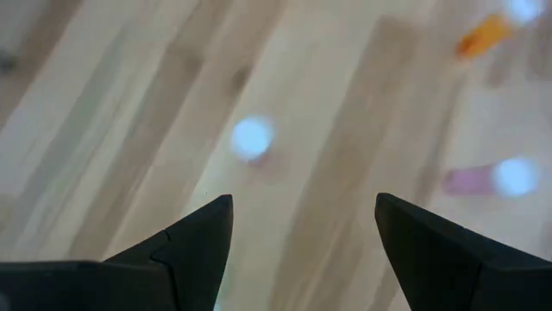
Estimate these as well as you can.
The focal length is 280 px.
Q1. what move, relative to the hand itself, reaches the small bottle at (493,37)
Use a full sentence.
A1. The three-part move needed to put the fingertips on the small bottle at (493,37) is 171 millimeters to the right, 71 millimeters up and 159 millimeters forward.

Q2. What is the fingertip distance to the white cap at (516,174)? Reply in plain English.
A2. Distance from the fingertips to the white cap at (516,174): 173 millimeters.

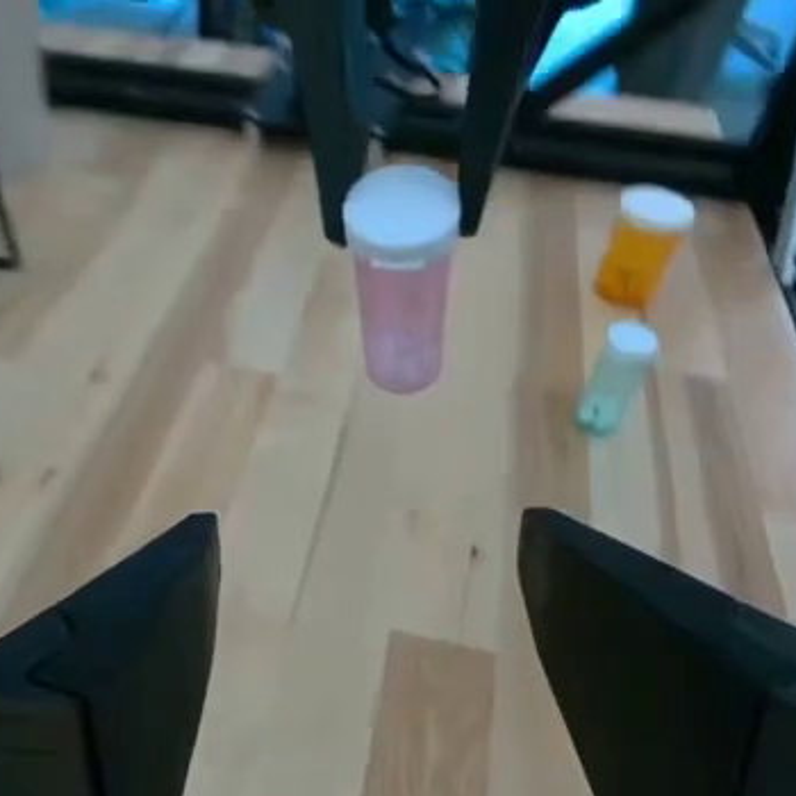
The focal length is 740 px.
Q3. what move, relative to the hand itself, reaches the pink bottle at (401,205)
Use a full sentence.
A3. The three-part move needed to put the fingertips on the pink bottle at (401,205) is 12 millimeters to the right, 43 millimeters up and 76 millimeters forward.

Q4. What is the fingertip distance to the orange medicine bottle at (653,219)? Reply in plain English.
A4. Distance from the fingertips to the orange medicine bottle at (653,219): 425 millimeters.

